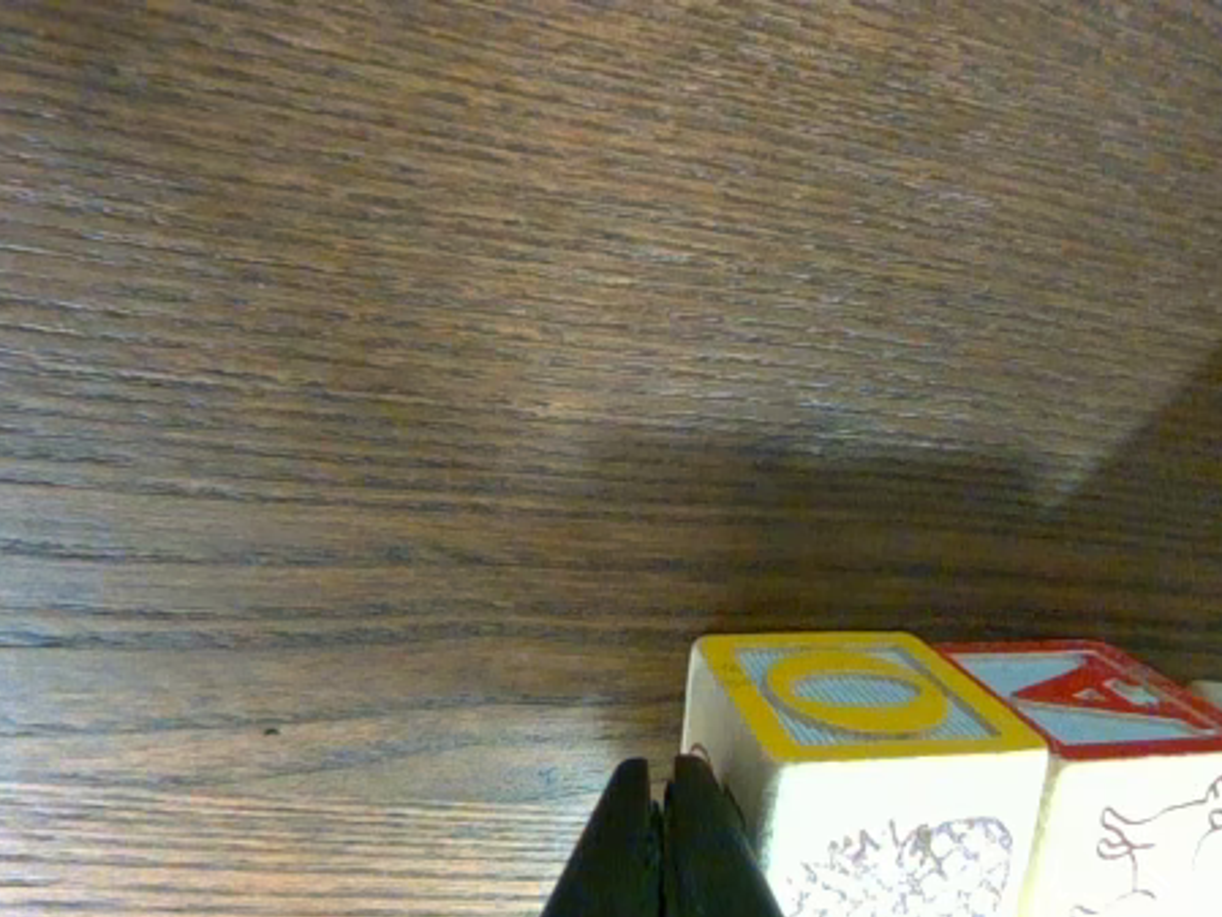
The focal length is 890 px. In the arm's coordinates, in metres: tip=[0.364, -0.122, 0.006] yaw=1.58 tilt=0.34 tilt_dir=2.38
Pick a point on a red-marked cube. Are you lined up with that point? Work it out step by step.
Red-marked cube: pixel (1079, 714)
Spot straight below the gripper: (635, 734)
Error right in the picture ≈ 0.045 m
Error up in the picture ≈ 0.010 m
Picture right, in the arm's axes = (cos(yaw), sin(yaw)) = (cos(1.58), sin(1.58)) = (-0.009, 1.000)
Picture up, in the arm's axes = (-sin(yaw), cos(yaw)) = (-1.000, -0.009)
Move = error right × picture right + error up × picture up = 0.045 × (-0.009, 1.000) + 0.010 × (-1.000, -0.009) = (-0.010, 0.045) m
Target = tip + move = (0.364, -0.122) + (-0.010, 0.045) = (0.354, -0.077) m
Length of the move = √((-0.010)² + 0.045²) = 0.046 m
Lined up (within 0.02 m)? 0.046 ≥ 0.02, so no
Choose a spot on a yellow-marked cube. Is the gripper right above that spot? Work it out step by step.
Yellow-marked cube: pixel (847, 736)
Spot straight below the gripper: (635, 734)
Error right in the picture ≈ 0.015 m
Error up in the picture ≈ 0.013 m
Picture right, in the arm's axes = (cos(yaw), sin(yaw)) = (cos(1.58), sin(1.58)) = (-0.009, 1.000)
Picture up, in the arm's axes = (-sin(yaw), cos(yaw)) = (-1.000, -0.009)
Move = error right × picture right + error up × picture up = 0.015 × (-0.009, 1.000) + 0.013 × (-1.000, -0.009) = (-0.013, 0.015) m
Target = tip + move = (0.364, -0.122) + (-0.013, 0.015) = (0.351, -0.107) m
Length of the move = √((-0.013)² + 0.015²) = 0.01985 m
Lined up (within 0.02 m)? 0.01985 < 0.02, so yes
